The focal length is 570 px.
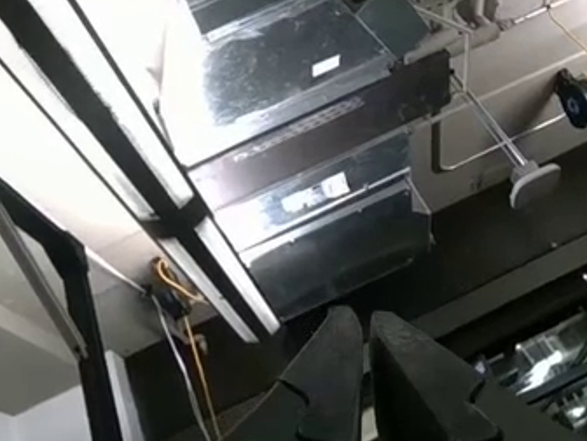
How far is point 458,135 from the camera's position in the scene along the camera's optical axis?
3551mm

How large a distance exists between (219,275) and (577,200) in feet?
8.696

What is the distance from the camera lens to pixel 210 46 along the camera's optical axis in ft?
6.391

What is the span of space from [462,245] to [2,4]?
10.278 ft

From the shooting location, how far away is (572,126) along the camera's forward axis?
3737mm

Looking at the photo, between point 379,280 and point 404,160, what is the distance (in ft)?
3.575

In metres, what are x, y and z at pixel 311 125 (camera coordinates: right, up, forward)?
(0.082, 0.406, 2.440)

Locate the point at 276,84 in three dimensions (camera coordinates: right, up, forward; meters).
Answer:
(-0.060, 0.515, 2.183)

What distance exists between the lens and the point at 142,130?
1595mm

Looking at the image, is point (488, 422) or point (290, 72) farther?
point (290, 72)

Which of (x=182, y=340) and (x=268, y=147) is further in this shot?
(x=182, y=340)

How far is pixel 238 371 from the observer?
353.2cm

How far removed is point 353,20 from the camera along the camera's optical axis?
6.745 feet

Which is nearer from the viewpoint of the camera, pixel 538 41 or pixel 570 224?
pixel 538 41

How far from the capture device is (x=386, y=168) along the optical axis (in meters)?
2.861

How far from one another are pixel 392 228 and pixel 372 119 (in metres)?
0.954

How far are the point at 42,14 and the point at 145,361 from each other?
9.258 ft

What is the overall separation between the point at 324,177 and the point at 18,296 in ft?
6.091

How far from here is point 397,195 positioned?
307.5 cm

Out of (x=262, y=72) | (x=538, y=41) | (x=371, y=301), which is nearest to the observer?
(x=262, y=72)

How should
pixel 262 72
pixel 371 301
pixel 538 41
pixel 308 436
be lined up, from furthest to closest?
pixel 371 301 → pixel 538 41 → pixel 262 72 → pixel 308 436

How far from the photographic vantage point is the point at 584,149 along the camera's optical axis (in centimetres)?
386.3

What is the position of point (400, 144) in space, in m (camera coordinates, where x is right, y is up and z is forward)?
(0.525, 0.368, 2.749)
